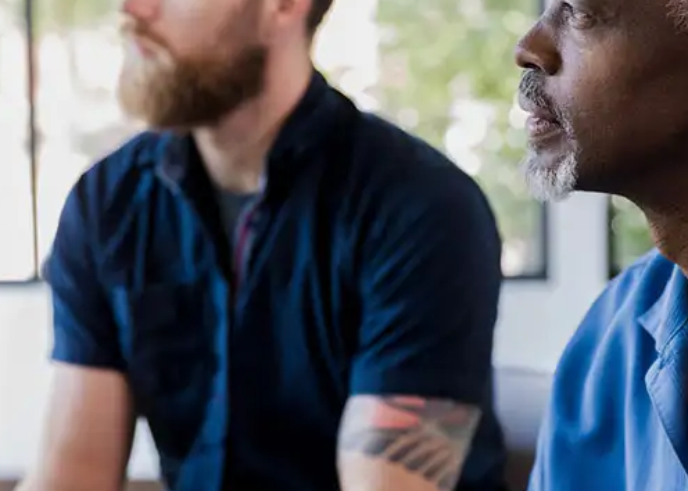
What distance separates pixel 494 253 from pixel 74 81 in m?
2.52

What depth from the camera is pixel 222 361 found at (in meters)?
1.78

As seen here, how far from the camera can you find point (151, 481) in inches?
147

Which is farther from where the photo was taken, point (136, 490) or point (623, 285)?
point (136, 490)

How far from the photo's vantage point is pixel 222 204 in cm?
183

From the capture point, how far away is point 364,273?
172 centimetres

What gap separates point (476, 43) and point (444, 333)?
7.95 feet

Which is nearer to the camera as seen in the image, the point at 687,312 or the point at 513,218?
the point at 687,312

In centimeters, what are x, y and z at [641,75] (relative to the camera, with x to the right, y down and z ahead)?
(22, -13, 118)

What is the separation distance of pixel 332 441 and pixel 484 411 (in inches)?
7.1

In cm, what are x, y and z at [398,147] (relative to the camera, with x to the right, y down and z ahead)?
(6, -11, 176)

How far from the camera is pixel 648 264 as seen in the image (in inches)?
52.2

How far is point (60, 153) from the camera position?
409 cm

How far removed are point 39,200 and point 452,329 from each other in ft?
8.44

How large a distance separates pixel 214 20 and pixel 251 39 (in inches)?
2.3

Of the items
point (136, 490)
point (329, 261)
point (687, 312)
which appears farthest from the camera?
point (136, 490)

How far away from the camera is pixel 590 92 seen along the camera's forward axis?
3.97ft

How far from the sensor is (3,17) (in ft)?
13.4

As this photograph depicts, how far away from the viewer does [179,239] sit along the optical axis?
1822 mm

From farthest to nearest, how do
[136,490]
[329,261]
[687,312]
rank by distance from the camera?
[136,490]
[329,261]
[687,312]

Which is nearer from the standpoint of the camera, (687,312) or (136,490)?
(687,312)

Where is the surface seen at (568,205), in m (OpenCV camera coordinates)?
(0.57, -0.10, 3.99)

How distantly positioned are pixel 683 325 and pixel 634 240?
9.36 ft
